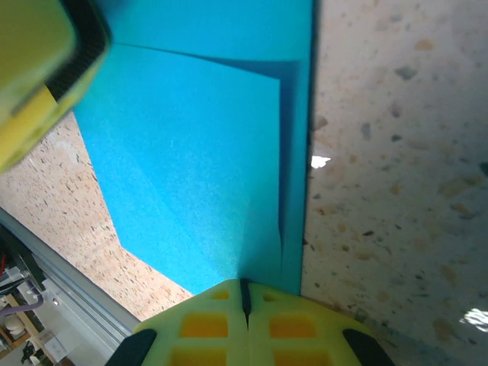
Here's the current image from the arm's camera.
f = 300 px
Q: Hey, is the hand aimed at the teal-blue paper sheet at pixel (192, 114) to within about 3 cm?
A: no
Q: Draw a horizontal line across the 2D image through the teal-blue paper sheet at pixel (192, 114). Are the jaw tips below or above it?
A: below
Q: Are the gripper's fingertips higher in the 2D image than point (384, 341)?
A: yes
